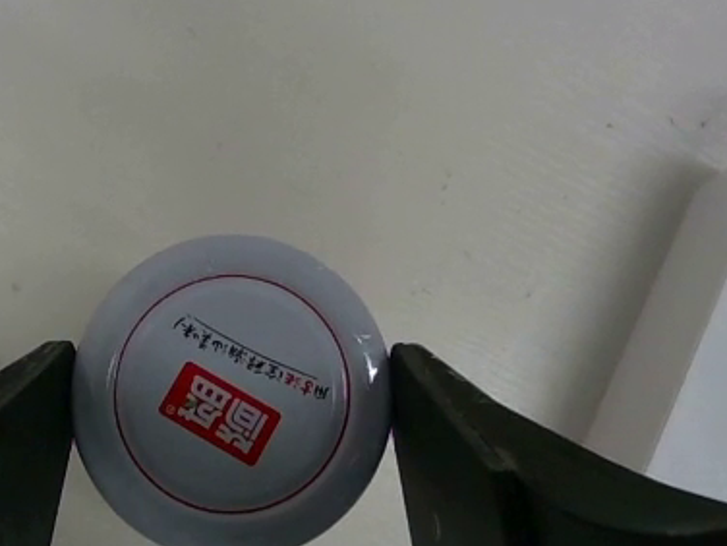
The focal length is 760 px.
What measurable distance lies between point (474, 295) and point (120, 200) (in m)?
0.119

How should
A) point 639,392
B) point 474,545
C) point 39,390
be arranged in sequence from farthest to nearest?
1. point 639,392
2. point 39,390
3. point 474,545

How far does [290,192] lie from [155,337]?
0.121 m

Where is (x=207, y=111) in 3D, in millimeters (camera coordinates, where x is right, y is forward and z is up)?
(-52, 250, 54)

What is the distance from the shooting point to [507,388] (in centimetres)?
24.8

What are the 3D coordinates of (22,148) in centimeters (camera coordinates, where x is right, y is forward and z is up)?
(-11.2, 23.6, 4.1)

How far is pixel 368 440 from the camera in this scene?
0.138 metres

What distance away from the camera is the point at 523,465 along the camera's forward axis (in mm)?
87

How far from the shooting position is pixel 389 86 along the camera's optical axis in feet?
0.862

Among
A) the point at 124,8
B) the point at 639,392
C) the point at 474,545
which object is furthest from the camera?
the point at 124,8

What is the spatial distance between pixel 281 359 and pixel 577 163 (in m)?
0.166

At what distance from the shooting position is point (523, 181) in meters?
0.263

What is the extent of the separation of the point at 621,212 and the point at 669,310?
0.042 meters

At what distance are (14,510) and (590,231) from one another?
0.682 ft

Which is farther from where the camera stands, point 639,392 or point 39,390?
point 639,392

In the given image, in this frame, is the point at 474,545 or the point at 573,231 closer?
the point at 474,545

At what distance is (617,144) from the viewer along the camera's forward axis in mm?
272

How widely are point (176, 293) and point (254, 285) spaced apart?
1.5cm

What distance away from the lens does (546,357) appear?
0.827ft

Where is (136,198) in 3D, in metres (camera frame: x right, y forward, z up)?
(-0.074, 0.239, 0.024)

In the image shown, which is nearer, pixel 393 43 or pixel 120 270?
pixel 120 270

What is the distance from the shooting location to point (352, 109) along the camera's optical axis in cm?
25.9

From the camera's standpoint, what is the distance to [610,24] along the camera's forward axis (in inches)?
11.10
